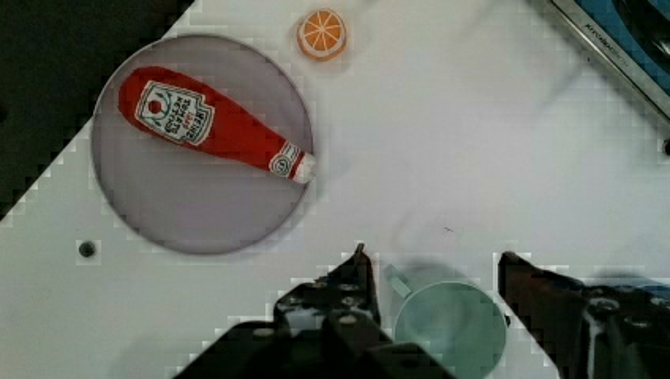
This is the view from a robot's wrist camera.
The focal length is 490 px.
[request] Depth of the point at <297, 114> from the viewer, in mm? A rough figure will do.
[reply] Maybe 563 millimeters.
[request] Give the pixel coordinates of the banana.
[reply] I can't spot any banana.
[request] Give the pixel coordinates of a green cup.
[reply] <451, 324>
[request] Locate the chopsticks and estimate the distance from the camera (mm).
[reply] I'd need a view that shows the chopsticks, and this one doesn't.
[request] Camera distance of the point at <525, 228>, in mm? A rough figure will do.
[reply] 572 millimeters, roughly.
